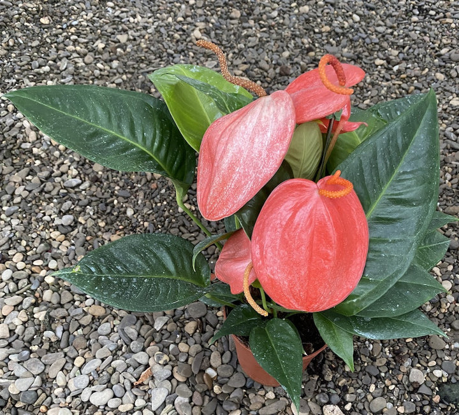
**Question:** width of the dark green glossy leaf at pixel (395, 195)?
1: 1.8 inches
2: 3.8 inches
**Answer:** 2

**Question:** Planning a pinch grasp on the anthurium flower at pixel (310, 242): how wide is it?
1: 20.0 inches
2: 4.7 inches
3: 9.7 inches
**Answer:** 2

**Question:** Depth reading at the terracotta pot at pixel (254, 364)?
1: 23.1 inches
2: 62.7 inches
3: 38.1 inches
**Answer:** 3

